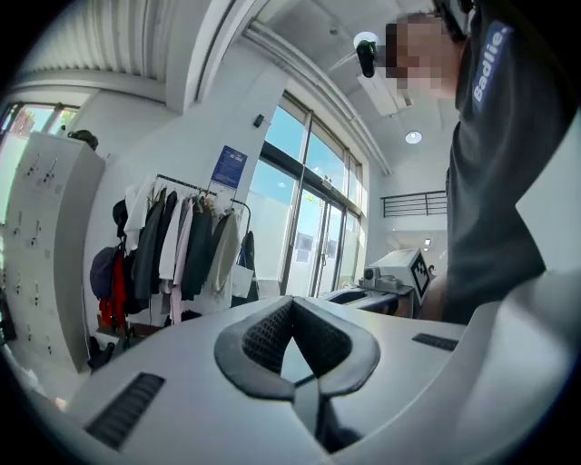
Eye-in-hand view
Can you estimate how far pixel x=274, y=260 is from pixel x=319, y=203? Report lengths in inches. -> 60.4 in
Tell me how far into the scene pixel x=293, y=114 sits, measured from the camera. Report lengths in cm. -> 260.5 cm
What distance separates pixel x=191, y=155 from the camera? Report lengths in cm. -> 110.5 cm
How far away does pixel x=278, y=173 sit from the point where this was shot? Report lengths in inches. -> 90.5 in
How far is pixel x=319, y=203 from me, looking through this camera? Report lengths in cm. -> 288.0 cm
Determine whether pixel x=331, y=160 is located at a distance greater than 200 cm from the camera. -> yes
